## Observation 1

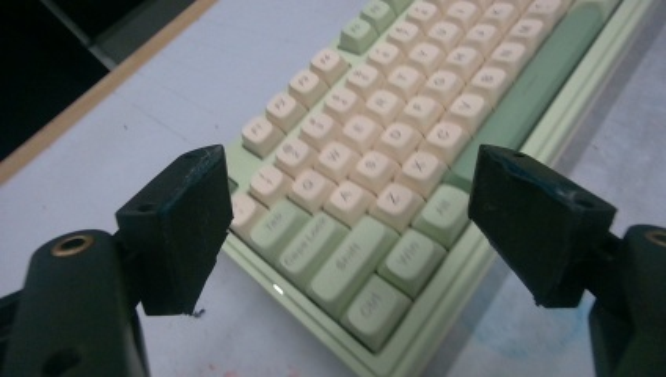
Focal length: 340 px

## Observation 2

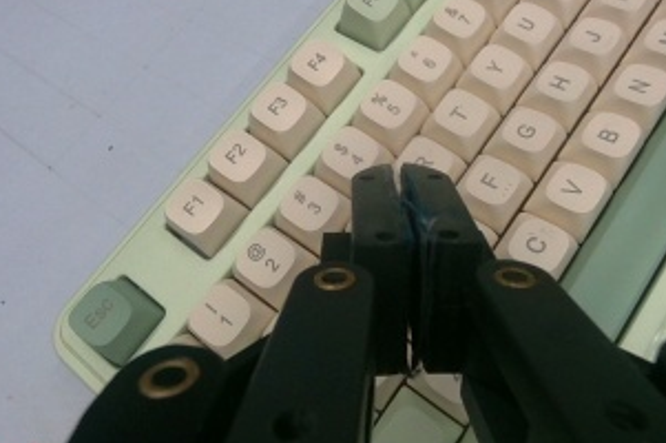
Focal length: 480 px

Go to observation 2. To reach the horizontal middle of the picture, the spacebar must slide left.
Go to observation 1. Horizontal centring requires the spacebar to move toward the left.
